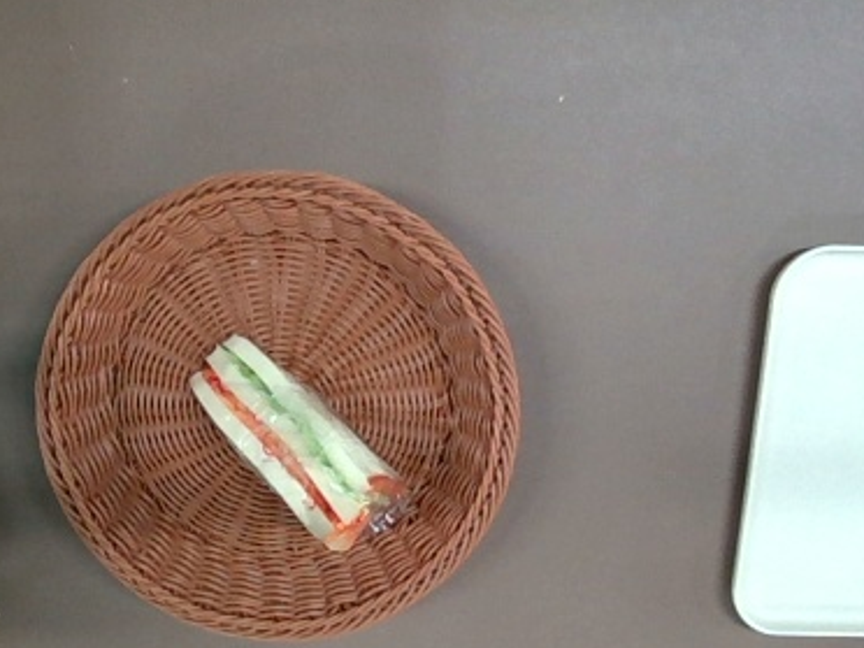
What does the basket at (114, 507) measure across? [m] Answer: Looks like 0.292 meters.
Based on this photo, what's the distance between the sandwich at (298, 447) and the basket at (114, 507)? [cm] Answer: Looks like 15.1 centimeters.
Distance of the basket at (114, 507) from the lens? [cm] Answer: 58.6 centimeters or so.
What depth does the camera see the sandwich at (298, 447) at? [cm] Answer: Depth: 50.8 centimeters.
